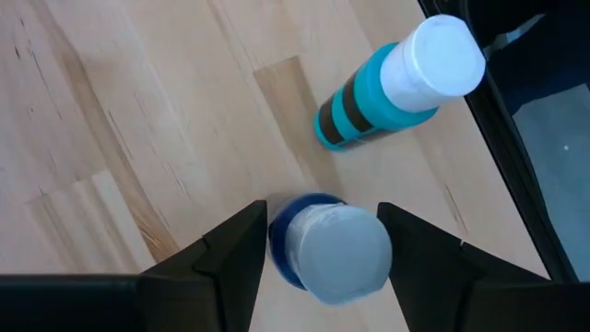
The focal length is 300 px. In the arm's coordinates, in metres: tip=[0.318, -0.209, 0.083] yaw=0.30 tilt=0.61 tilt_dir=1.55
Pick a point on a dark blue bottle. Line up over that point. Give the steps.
Dark blue bottle: at (332, 254)
Spot straight below the gripper: (324, 220)
Offset right in the picture ≈ -0.005 m, after correcting for the viewing angle (in raw pixels, the point is right of the landing spot)
Offset up in the picture ≈ -0.011 m
Picture right, in the arm's axes = (cos(yaw), sin(yaw)) = (cos(0.30), sin(0.30)) = (0.955, 0.296)
Picture up, in the arm's axes = (-sin(yaw), cos(yaw)) = (-0.296, 0.955)
Move = offset right × picture right + offset up × picture up = -0.005 × (0.955, 0.296) + (-0.011) × (-0.296, 0.955) = (-0.002, -0.012) m
New position = tip + move = (0.318, -0.209) + (-0.002, -0.012) = (0.316, -0.221) m
Distance to move = √((-0.002)² + (-0.012)²) = 0.012 m
Already lined up (within 0.02 m)? 0.012 < 0.02, so yes
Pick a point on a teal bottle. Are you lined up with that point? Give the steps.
Teal bottle: at (386, 88)
Spot straight below the gripper: (324, 220)
Offset right in the picture ≈ 0.020 m
Offset up in the picture ≈ 0.046 m
Picture right, in the arm's axes = (cos(yaw), sin(yaw)) = (cos(0.30), sin(0.30)) = (0.955, 0.296)
Picture up, in the arm's axes = (-sin(yaw), cos(yaw)) = (-0.296, 0.955)
Move = offset right × picture right + offset up × picture up = 0.020 × (0.955, 0.296) + 0.046 × (-0.296, 0.955) = (0.005, 0.050) m
New position = tip + move = (0.318, -0.209) + (0.005, 0.050) = (0.323, -0.159) m
Distance to move = √(0.005² + 0.050²) = 0.050 m
Lined up (within 0.02 m)? 0.050 ≥ 0.02, so no
